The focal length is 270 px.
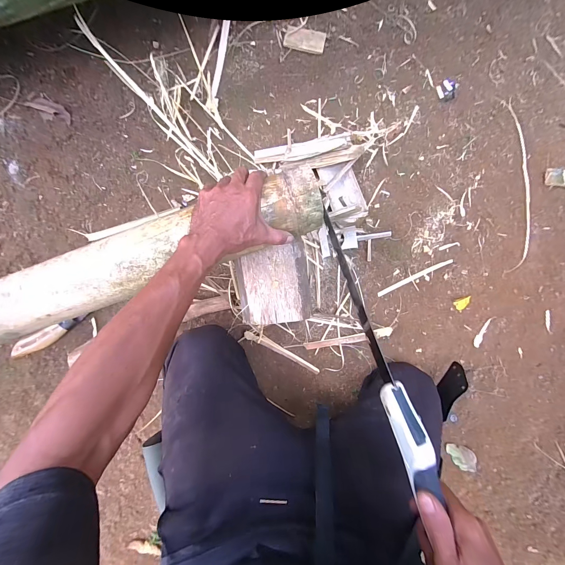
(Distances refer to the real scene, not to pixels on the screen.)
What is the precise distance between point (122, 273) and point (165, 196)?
0.27 metres

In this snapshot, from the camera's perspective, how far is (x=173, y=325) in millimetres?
275

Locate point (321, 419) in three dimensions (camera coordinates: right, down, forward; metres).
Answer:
(0.069, 0.243, 0.486)

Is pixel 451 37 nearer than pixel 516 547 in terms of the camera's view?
Yes

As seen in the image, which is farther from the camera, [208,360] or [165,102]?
[165,102]

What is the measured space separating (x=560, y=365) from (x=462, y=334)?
24.2 cm

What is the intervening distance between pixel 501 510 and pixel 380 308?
56.7 centimetres

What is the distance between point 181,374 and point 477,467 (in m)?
0.71

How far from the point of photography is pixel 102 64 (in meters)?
0.56

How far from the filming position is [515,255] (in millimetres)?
609

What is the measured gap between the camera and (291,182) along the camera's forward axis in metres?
0.37

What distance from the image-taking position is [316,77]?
0.58m

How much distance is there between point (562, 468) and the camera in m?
0.64

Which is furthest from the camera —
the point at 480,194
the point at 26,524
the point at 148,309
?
the point at 480,194

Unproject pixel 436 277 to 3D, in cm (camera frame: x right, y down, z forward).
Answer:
(34.9, -1.1, 62.1)

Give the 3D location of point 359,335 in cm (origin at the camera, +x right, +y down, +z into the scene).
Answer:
(17.0, 11.7, 60.2)

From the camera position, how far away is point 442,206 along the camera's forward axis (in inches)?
23.65

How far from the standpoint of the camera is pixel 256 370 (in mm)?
605

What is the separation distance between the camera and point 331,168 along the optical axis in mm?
577

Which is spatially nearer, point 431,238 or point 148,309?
point 148,309

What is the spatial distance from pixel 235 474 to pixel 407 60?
0.84 meters

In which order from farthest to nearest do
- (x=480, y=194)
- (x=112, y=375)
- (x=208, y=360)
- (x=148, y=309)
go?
(x=480, y=194) → (x=208, y=360) → (x=148, y=309) → (x=112, y=375)

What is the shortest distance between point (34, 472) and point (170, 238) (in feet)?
0.87
